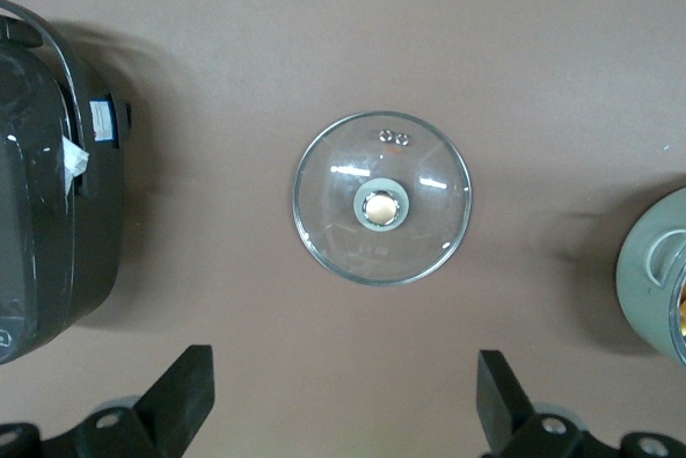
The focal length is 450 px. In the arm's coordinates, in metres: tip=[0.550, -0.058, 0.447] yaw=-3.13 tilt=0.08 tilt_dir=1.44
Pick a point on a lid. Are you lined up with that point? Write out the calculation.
Lid: at (382, 187)
Where the gripper would land: (369, 202)
Offset right in the image ≈ 0.017 m
Offset up in the image ≈ 0.018 m
Image right, in the arm's axes = (cos(yaw), sin(yaw)) = (cos(-3.13), sin(-3.13)) = (-1.000, -0.012)
Image up, in the arm's axes = (-sin(yaw), cos(yaw)) = (0.012, -1.000)
Move = offset right * image right + offset up * image up = 0.017 * (-1.000, -0.012) + 0.018 * (0.012, -1.000) = (-0.017, -0.018) m
Goal = tip + move = (0.550, -0.058) + (-0.017, -0.018) = (0.533, -0.076) m
Distance to move = sqrt((-0.017)^2 + (-0.018)^2) = 0.025 m
Lined up (within 0.02 m)? 0.025 >= 0.02, so no
